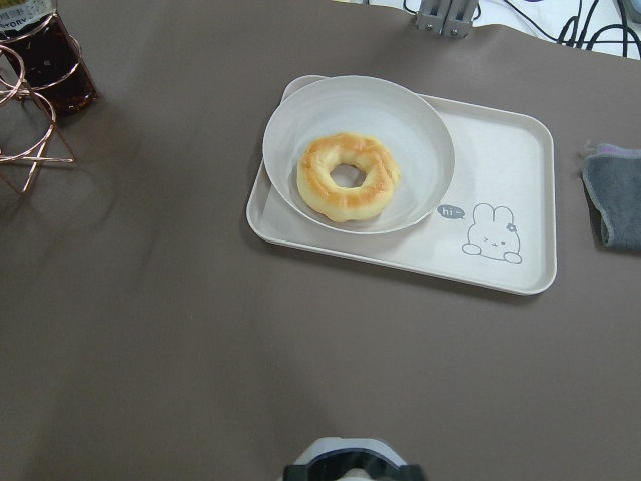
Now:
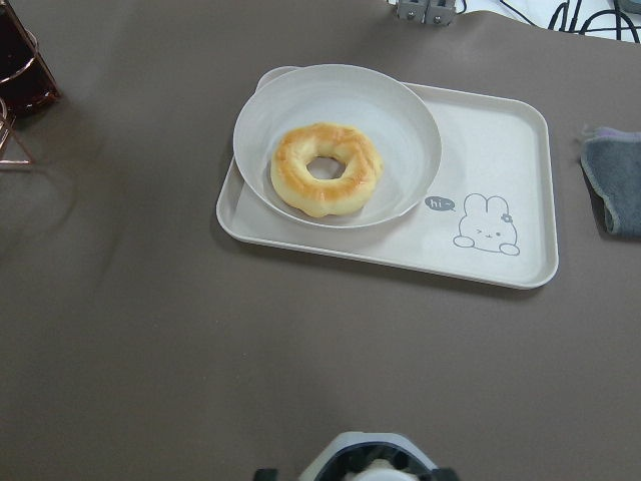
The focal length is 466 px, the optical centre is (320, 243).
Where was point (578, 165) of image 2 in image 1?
[579, 179]
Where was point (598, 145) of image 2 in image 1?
[599, 161]
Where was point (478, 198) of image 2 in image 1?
[486, 208]
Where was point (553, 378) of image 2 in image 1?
[546, 375]
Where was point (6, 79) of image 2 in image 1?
[53, 84]
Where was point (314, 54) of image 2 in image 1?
[337, 62]
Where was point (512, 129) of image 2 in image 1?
[520, 143]
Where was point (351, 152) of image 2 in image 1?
[371, 162]
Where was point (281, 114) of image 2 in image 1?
[306, 122]
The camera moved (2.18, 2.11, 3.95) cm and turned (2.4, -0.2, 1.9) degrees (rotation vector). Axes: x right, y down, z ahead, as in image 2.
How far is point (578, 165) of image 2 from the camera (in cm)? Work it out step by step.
Same point in image 1: (579, 179)
Lens distortion: small
Without the rotation = (579, 179) rotated by (-2.4, 0.2, -1.9) degrees = (578, 190)
Parallax in y = 190 - 165 = 25 px
Pixels from centre = 190 - 243 = -53 px
Depth = (focal length · move down - pixels from centre · move ahead) / parallax = (466 · 2.11 - (-53) · 3.95) / 25 = (983.26 - (-209.35)) / 25 = 1192.61 / 25 = 47.7 cm
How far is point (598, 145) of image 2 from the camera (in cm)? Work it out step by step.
Same point in image 1: (599, 161)
Lens distortion: small
Without the rotation = (599, 161) rotated by (-2.4, 0.2, -1.9) degrees = (597, 172)
Parallax in y = 172 - 145 = 27 px
Pixels from centre = 172 - 243 = -71 px
Depth = (focal length · move down - pixels from centre · move ahead) / parallax = (466 · 2.11 - (-71) · 3.95) / 27 = (983.26 - (-280.45)) / 27 = 1263.71 / 27 = 46.8 cm
